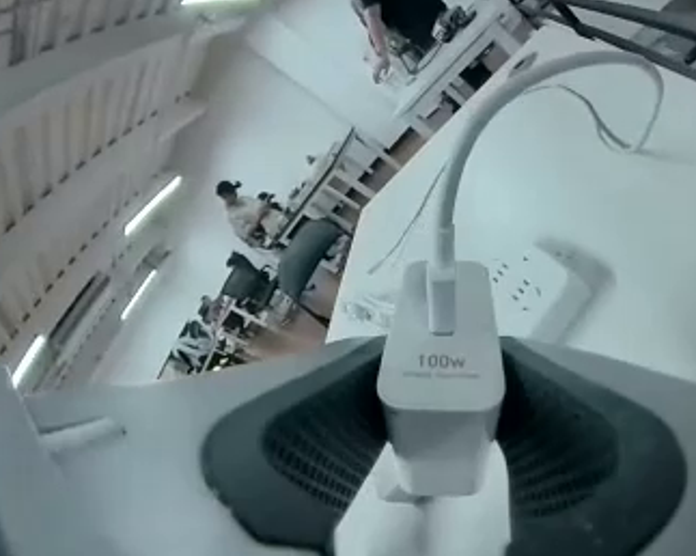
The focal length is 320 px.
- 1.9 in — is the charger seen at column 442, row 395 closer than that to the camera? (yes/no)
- No.
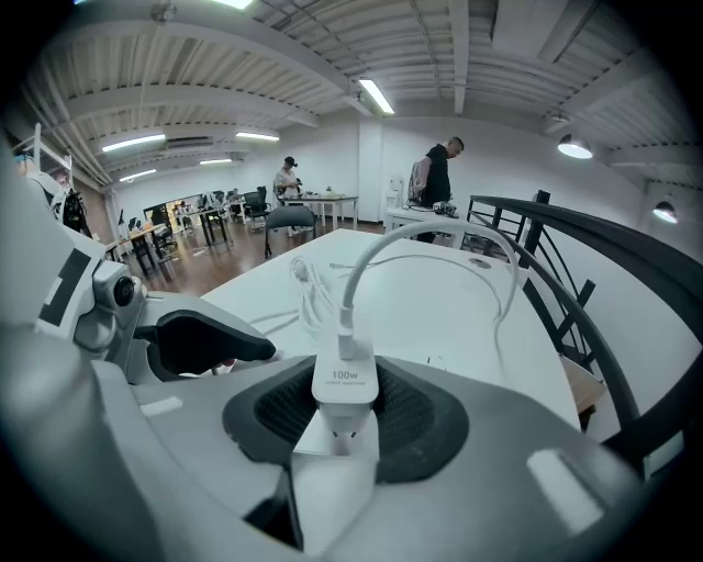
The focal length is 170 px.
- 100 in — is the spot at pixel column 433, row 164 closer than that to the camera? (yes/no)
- Yes.
